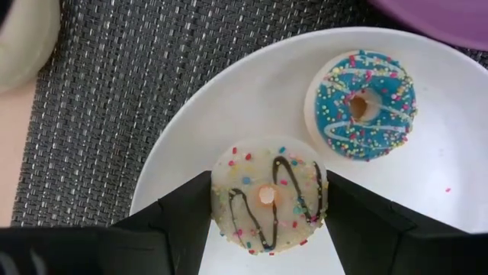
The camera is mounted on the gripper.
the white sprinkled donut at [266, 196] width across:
4.3 cm
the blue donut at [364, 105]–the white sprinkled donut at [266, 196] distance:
5.8 cm
